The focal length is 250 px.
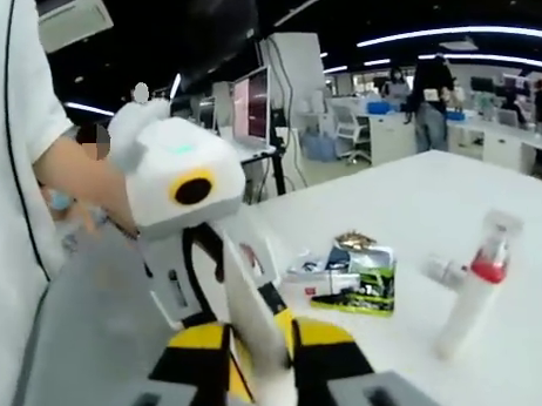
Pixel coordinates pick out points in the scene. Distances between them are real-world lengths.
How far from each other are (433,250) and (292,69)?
4.59 meters

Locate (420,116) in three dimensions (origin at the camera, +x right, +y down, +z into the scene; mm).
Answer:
(1472, -857, 1990)

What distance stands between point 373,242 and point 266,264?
32.2cm

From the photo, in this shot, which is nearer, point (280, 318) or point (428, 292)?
point (280, 318)

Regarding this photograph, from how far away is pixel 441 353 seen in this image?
0.19m

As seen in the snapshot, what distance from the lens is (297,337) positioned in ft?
0.32

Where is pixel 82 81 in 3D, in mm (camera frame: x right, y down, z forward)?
(-3569, -2394, 3254)

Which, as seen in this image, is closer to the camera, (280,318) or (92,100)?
(280,318)

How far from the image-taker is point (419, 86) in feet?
6.19

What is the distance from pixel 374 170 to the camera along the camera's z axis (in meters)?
0.81

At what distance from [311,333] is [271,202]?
1.924 ft

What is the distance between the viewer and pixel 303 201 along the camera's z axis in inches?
25.74

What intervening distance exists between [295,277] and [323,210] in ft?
0.92

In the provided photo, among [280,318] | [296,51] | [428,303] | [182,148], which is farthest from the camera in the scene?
[296,51]

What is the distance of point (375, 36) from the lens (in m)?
3.97

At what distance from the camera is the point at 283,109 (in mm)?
4411

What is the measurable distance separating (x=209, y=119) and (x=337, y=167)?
2230 mm

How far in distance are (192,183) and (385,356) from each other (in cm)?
26.3

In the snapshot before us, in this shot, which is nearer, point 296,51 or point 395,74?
point 395,74

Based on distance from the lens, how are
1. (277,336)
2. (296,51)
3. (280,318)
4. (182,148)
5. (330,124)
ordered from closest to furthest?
(277,336)
(182,148)
(280,318)
(330,124)
(296,51)

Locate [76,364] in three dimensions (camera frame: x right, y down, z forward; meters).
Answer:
(-0.285, 0.236, 0.215)

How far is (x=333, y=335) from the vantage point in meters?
0.09

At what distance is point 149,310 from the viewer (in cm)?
33.4
